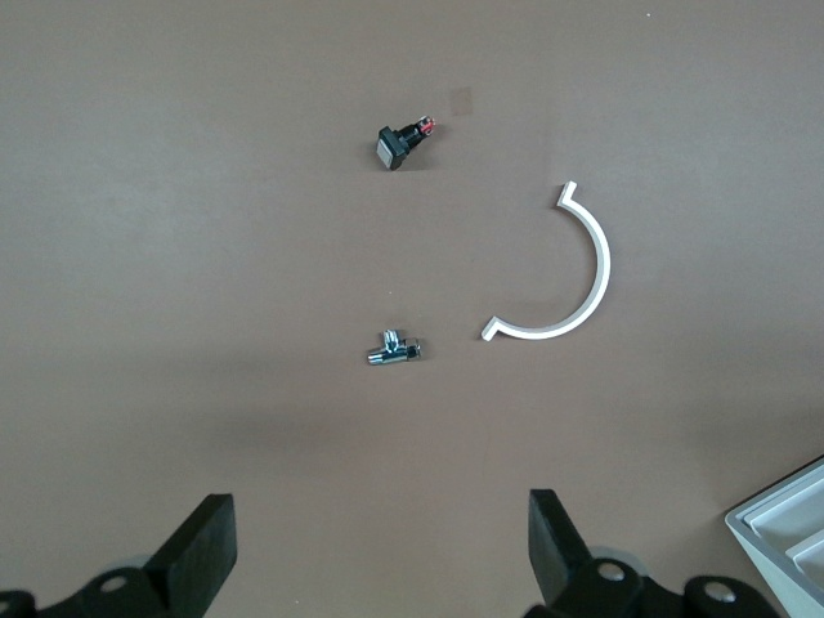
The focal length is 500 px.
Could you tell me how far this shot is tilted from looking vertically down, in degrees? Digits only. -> 7
